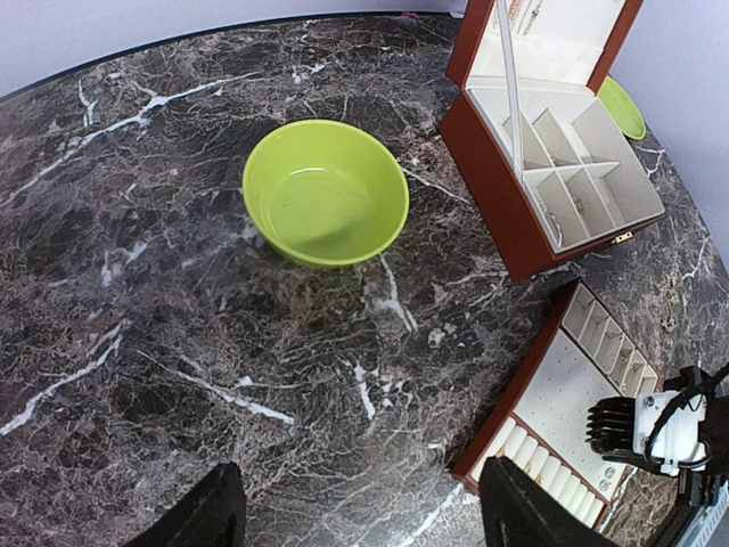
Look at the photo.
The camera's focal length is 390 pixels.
The box at (490, 182) — depth in m?
=> ~0.322 meters.
Taking the spot at (190, 198) as the closer one, how much farther is the spot at (576, 220) in m?
=> ~0.049 meters.
Work out which of the spot at (304, 39) and the spot at (680, 383) is closer to the camera.
=> The spot at (680, 383).
